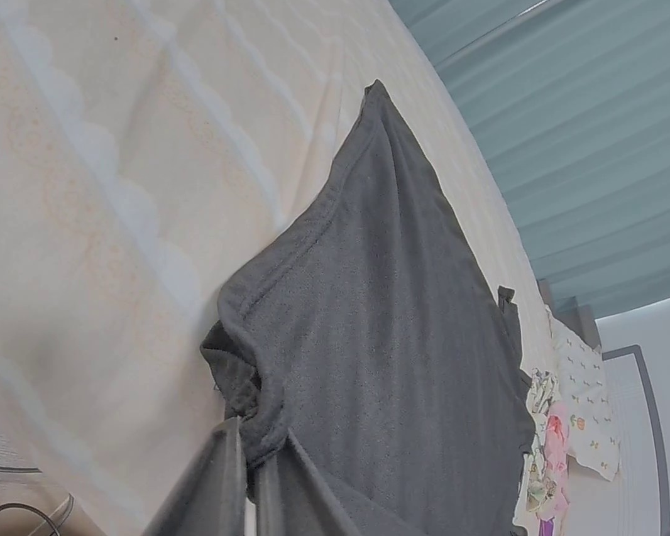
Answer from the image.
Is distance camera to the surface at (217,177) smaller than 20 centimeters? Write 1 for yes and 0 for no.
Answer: 1
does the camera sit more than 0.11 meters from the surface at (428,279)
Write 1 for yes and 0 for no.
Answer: 1
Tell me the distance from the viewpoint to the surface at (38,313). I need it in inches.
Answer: Measured from the camera, the surface at (38,313) is 2.9 inches away.
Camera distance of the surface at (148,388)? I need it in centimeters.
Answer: The surface at (148,388) is at a depth of 9.5 centimeters.
